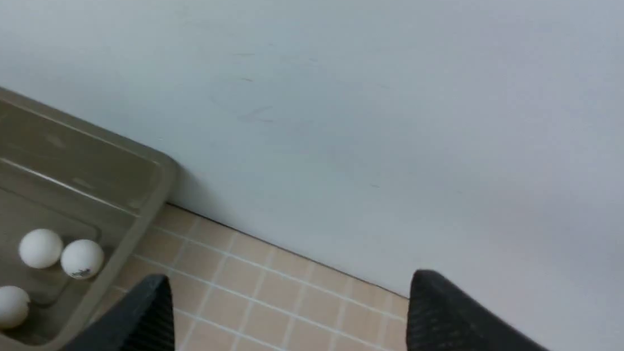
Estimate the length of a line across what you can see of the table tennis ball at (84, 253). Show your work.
True span ≈ 3.8 cm
Edge pixels: (73, 276), (91, 240)
Span in the image = sqrt((91 - 73)^2 + (276 - 240)^2) = 40 px
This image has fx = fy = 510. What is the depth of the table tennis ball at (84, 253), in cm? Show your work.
Distance from the camera = focal length * true span / span in the image = 510 * 3.8 / 40 = 48.5 cm
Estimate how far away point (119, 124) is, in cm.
51.6
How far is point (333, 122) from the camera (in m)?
0.40
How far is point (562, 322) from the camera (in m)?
0.52
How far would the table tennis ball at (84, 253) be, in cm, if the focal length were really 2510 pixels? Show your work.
Distance from the camera = focal length * true span / span in the image = 2510 * 3.8 / 40 = 238.4 cm
